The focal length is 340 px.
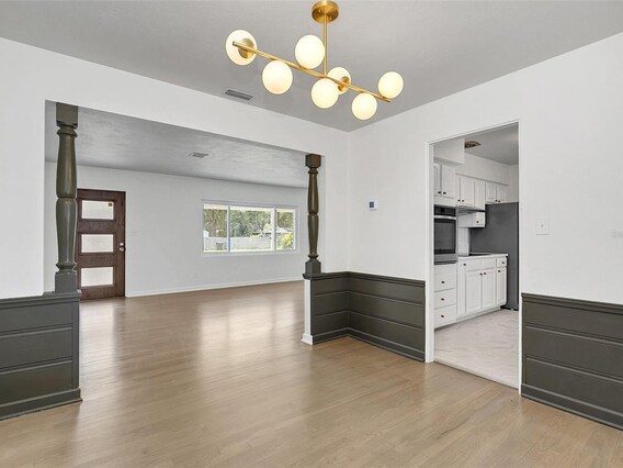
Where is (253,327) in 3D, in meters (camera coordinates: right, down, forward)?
(-0.80, 1.29, 4.69)

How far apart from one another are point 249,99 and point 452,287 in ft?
11.6

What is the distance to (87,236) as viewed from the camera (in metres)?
6.63

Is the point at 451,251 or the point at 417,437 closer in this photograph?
the point at 417,437

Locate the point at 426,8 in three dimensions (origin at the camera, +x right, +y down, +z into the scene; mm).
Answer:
(686, -1356, 2089)

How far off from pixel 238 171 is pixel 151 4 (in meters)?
4.94

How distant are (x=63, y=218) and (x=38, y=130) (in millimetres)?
660

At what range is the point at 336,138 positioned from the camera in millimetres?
4393

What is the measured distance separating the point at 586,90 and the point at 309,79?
206 cm

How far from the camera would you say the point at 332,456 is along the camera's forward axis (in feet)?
6.49

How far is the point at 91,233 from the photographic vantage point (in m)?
6.66

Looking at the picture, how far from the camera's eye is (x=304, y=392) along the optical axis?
9.13ft

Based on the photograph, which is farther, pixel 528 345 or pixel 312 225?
pixel 312 225

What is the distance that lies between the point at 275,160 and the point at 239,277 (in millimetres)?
3571

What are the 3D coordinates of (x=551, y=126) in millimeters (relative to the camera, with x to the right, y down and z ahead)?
(1846, -826, 2718)

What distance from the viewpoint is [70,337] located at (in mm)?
2576

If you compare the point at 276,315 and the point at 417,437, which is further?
the point at 276,315

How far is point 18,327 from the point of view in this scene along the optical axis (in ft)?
7.81

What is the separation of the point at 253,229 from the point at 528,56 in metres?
6.98

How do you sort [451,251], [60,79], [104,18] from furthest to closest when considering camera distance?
[451,251] > [60,79] > [104,18]

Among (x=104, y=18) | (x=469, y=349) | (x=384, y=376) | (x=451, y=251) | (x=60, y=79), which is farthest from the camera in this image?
(x=451, y=251)

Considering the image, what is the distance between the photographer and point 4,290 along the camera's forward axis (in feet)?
7.73

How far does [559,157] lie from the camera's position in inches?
105
